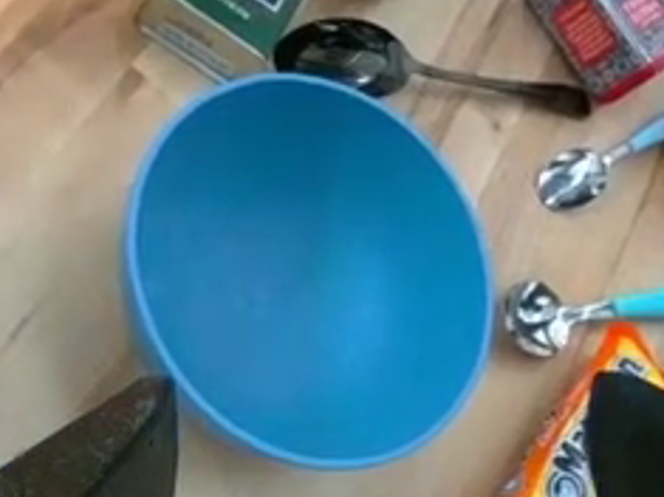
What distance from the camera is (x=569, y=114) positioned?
53.2 centimetres

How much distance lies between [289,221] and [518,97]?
185 mm

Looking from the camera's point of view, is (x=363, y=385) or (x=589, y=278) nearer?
(x=363, y=385)

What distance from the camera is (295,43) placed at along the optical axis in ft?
1.461

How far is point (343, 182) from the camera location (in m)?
0.395

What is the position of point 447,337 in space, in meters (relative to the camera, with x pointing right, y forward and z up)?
(0.046, 0.370, -0.036)

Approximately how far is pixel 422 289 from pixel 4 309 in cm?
16.9

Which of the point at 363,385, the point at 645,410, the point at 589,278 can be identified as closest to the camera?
the point at 645,410

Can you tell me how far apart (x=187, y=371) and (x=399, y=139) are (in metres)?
0.126

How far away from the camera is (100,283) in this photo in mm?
364

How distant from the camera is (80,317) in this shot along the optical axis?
35.6cm

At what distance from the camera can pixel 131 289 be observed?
0.969ft

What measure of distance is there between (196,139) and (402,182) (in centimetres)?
9.3

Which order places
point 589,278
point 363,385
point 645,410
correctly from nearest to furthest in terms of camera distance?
point 645,410 → point 363,385 → point 589,278

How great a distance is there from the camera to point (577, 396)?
43.2cm

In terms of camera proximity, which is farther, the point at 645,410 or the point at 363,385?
the point at 363,385

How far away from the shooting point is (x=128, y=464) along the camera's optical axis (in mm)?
82

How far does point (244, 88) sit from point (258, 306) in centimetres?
9.5

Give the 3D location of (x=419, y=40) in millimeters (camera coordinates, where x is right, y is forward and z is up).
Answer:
(47, 494, 111)

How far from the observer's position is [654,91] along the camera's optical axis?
57.7 cm

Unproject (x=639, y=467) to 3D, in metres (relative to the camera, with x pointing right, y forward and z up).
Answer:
(0.031, 0.093, -0.022)

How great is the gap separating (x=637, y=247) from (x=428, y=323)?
0.200 m
